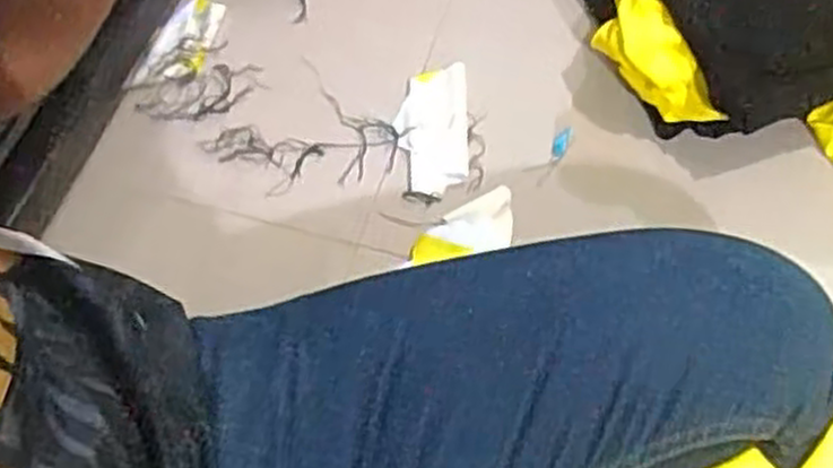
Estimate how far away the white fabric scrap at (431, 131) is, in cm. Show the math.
Opposite edges: (428, 71), (435, 200)
Actual size ≈ 11.1 cm
Size in pixels = √((435 − 428)² + (200 − 71)²) = 129 px
Focal length ≈ 880 px
Distance from the camera = focal length × actual size ÷ size in pixels = 880 × 11.1 ÷ 129 = 75.7 cm
